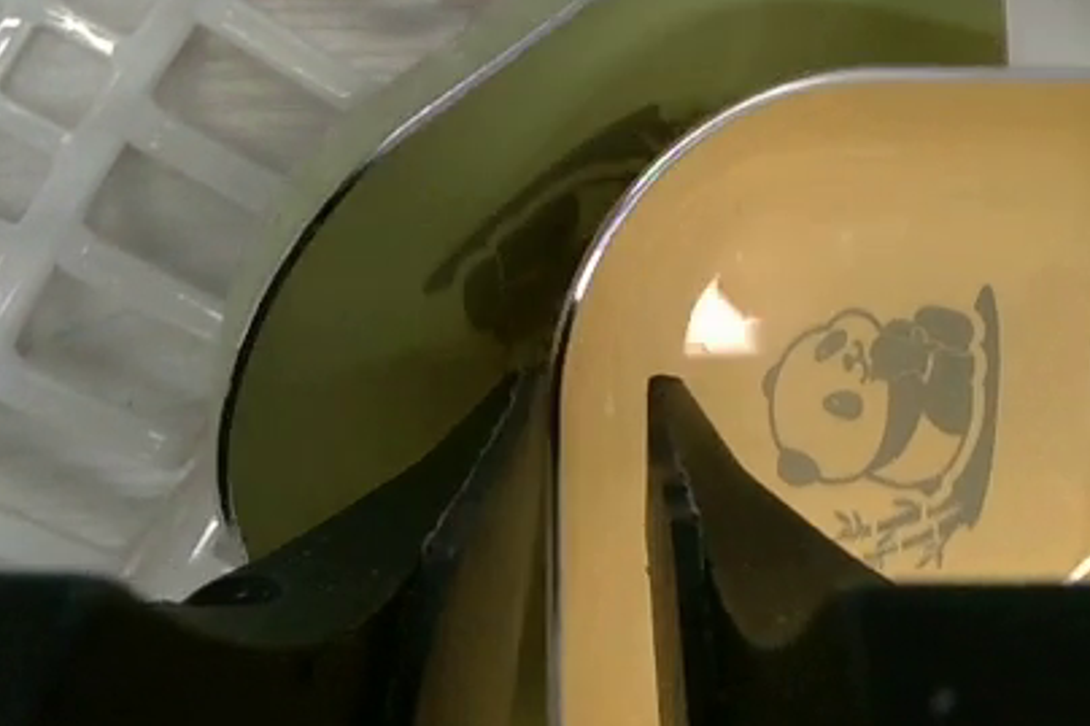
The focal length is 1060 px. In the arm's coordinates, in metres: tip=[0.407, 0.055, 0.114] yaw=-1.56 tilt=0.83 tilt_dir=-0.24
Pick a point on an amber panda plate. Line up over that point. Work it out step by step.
Amber panda plate: pixel (1010, 322)
Where the gripper would land: (577, 387)
Gap right in the image ≈ 0.080 m
Gap up in the image ≈ 0.007 m
Image right, in the arm's axes = (cos(yaw), sin(yaw)) = (cos(-1.56), sin(-1.56)) = (0.011, -1.000)
Image up, in the arm's axes = (-sin(yaw), cos(yaw)) = (1.000, 0.011)
Move = gap right × image right + gap up × image up = 0.080 × (0.011, -1.000) + 0.007 × (1.000, 0.011) = (0.008, -0.080) m
Target = tip + move = (0.407, 0.055) + (0.008, -0.080) = (0.415, -0.025) m
Distance to move = √(0.008² + (-0.080)²) = 0.080 m
Lined up already (within 0.02 m)? 0.080 ≥ 0.02, so no
